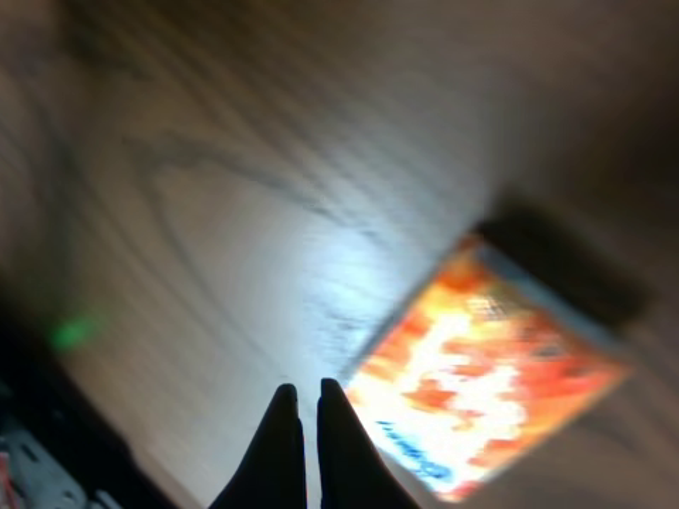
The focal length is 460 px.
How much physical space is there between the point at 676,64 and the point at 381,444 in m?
0.140

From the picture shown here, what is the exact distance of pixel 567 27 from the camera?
0.134 meters

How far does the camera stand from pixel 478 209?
155mm

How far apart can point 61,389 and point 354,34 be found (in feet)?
0.853

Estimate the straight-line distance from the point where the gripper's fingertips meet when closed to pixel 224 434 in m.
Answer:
0.149

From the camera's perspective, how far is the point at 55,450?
0.249m

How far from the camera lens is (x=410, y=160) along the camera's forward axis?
158mm

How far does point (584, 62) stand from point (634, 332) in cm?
8.2

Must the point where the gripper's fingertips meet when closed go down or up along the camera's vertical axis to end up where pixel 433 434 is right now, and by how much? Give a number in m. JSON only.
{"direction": "down", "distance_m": 0.024}

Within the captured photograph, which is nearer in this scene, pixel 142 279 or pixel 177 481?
pixel 142 279

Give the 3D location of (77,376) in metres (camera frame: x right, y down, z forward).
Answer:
(-0.154, 0.072, 0.256)

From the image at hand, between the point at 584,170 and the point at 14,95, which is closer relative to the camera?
the point at 584,170

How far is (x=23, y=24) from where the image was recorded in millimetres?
205

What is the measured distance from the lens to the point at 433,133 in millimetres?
153

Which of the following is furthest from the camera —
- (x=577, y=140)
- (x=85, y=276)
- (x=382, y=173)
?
(x=85, y=276)

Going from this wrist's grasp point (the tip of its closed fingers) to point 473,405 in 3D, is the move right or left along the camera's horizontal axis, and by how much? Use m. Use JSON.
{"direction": "right", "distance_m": 0.049}

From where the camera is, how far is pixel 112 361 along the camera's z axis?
241 mm

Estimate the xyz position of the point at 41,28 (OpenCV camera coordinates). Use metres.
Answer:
(-0.139, -0.106, 0.201)

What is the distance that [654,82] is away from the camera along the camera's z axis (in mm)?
131

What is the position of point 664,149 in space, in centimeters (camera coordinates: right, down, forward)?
(8.9, -2.9, 13.4)

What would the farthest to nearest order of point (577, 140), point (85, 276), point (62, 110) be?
point (85, 276)
point (62, 110)
point (577, 140)

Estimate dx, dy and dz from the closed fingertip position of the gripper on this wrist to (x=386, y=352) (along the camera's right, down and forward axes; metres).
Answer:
(0.024, -0.003, 0.055)

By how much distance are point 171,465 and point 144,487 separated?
0.032 metres

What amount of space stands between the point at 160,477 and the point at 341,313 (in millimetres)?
160

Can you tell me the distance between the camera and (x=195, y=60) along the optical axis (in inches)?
6.98

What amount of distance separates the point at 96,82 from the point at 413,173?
0.488 ft

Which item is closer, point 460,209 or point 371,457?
point 371,457
